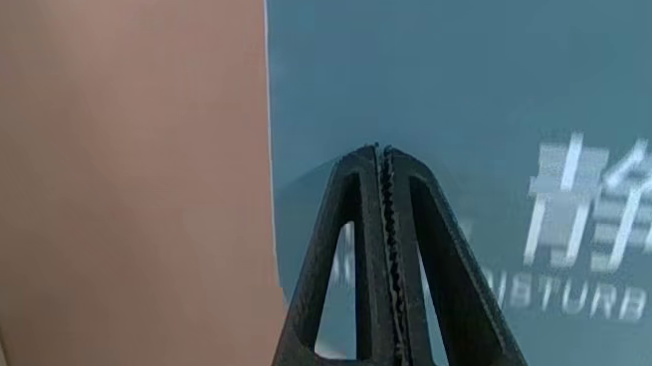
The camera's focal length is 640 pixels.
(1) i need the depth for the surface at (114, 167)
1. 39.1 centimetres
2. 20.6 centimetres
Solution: 1
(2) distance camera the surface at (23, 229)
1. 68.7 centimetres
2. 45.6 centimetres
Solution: 2
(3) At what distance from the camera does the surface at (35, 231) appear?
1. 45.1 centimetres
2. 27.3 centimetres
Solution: 1
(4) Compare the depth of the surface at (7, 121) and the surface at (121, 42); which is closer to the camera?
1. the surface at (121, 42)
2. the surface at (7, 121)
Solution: 1
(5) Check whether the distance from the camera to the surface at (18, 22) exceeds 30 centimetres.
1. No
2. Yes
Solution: 2
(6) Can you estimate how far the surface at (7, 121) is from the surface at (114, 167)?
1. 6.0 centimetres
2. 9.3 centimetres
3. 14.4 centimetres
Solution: 2
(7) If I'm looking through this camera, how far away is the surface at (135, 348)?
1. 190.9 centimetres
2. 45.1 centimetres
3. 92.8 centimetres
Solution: 2
